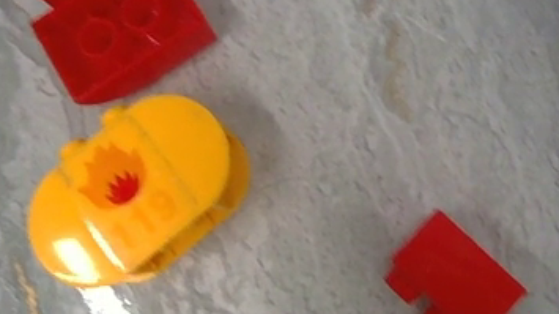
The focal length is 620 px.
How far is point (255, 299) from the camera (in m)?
0.195
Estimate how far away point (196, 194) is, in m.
0.171
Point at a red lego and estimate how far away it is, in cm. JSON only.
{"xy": [444, 267], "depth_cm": 16.4}
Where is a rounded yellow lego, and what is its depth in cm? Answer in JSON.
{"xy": [133, 193], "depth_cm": 17.2}
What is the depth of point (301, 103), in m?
0.207
